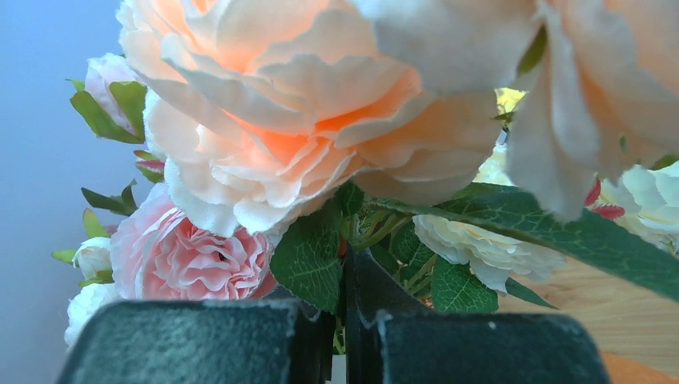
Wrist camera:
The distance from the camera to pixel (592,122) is 0.06 m.
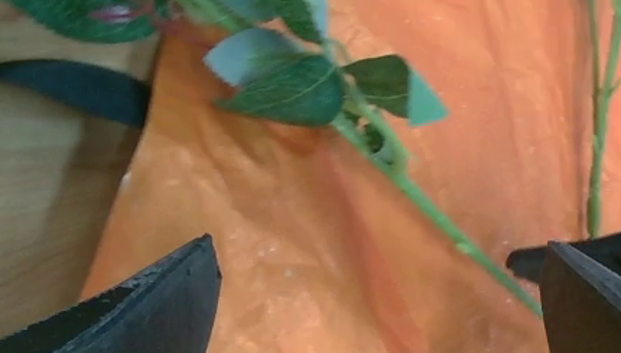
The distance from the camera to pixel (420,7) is 0.26 m.
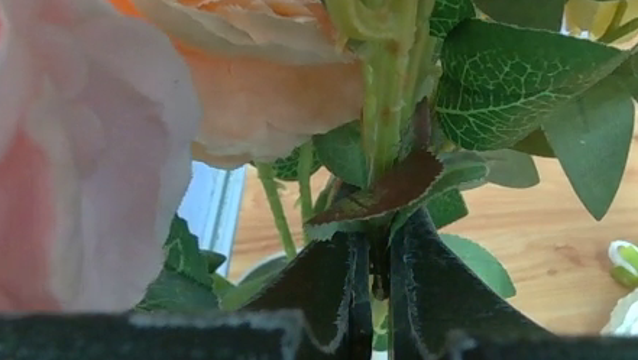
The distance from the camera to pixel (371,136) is 0.11 m.
